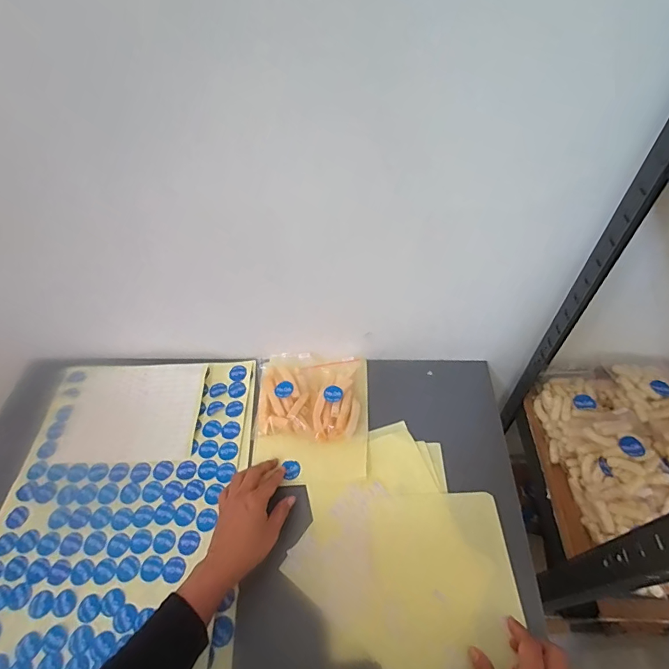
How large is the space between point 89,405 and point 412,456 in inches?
19.54

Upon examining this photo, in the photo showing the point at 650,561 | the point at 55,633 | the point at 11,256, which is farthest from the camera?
the point at 11,256

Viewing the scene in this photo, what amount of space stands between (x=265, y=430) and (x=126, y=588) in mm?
243

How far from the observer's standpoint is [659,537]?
34.9cm

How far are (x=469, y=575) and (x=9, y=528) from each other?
58.4 cm

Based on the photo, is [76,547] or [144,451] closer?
[76,547]

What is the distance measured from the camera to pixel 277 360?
0.667m

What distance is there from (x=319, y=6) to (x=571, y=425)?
66.7 centimetres

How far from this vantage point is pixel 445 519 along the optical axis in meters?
0.519

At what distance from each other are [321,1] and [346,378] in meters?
0.523

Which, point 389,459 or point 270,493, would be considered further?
point 389,459

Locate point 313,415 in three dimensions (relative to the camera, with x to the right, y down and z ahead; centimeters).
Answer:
(-3.1, 11.7, 59.6)

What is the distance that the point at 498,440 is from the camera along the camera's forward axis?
0.571m

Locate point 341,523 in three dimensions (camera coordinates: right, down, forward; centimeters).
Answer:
(0.9, 24.0, 52.2)

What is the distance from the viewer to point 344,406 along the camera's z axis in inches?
23.53

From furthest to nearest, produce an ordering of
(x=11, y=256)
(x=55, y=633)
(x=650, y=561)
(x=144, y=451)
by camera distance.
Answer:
(x=11, y=256), (x=144, y=451), (x=55, y=633), (x=650, y=561)

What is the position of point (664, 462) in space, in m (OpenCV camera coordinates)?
(0.409, 0.159, 0.510)

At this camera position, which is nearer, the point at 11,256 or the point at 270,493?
the point at 270,493

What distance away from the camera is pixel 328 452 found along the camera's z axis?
0.571 m

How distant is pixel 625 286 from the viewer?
52.1cm

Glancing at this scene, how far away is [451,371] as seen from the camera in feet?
2.104

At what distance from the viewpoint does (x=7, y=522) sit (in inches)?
21.26

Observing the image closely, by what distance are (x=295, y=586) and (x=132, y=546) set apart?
0.213m
